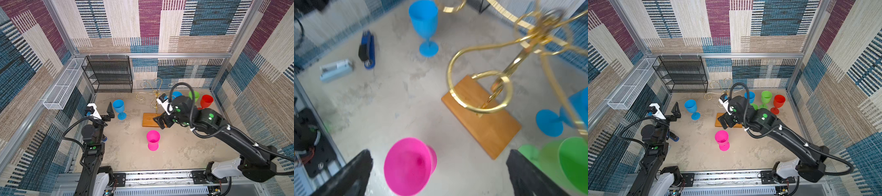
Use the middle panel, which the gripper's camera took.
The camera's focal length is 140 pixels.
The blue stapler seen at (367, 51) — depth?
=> 49.2 cm
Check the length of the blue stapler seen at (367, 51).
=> 14.2 cm
